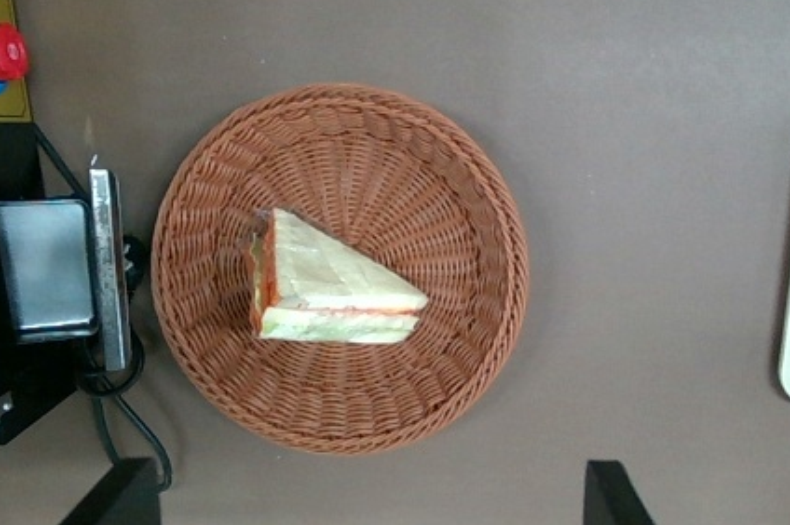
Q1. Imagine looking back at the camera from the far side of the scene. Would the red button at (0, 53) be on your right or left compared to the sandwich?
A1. right

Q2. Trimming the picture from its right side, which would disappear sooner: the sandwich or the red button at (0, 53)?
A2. the sandwich

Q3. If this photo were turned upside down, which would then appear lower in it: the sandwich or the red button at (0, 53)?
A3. the red button

